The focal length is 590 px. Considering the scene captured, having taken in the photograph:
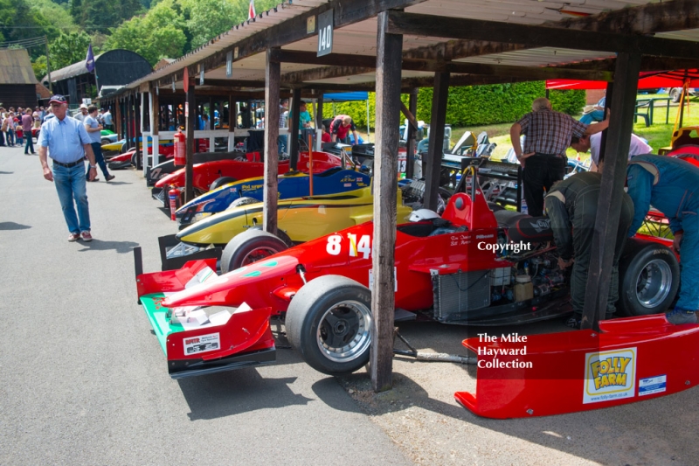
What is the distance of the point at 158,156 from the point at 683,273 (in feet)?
46.3

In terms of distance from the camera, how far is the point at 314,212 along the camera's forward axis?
24.9ft

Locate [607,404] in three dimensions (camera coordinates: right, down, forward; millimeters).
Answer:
(1791, 1188, 4109)

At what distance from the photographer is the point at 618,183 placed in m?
4.86

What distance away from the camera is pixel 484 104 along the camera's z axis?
2619 centimetres

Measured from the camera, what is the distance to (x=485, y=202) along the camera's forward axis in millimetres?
5734

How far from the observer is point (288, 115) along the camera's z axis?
1688 cm

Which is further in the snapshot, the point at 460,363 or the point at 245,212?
the point at 245,212

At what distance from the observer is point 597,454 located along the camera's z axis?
3549 mm

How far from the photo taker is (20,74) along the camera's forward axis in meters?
51.4

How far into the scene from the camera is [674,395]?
4312 mm

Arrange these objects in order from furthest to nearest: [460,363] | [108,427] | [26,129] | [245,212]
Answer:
[26,129]
[245,212]
[460,363]
[108,427]

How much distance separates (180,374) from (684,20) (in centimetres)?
432

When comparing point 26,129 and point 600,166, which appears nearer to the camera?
point 600,166

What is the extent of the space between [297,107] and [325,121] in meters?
12.4

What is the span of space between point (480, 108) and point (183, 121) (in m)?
13.4

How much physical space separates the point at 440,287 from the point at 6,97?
183 feet

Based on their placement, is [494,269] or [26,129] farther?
[26,129]

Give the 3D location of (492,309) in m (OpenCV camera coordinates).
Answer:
(1.32, 0.71, 5.46)

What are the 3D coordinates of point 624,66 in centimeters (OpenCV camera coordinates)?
(220, -133, 474)

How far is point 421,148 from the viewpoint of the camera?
15062 millimetres

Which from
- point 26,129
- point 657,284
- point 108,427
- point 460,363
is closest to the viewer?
point 108,427

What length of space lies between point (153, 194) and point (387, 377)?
974 cm
